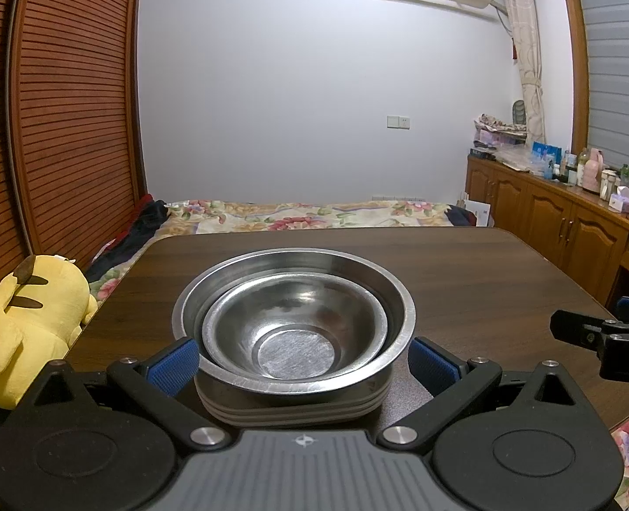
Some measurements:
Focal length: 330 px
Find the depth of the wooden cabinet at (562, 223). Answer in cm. The wooden cabinet at (562, 223) sits about 129.0 cm away.
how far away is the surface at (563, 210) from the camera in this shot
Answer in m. The surface at (563, 210) sits about 1.276 m away.
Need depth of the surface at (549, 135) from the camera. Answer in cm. Roughly 171.3 cm.
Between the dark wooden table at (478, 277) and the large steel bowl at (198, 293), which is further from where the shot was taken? The dark wooden table sits farther back.
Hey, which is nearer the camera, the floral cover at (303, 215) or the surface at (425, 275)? Pretty sure it's the surface at (425, 275).
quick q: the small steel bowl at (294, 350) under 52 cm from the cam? Yes.
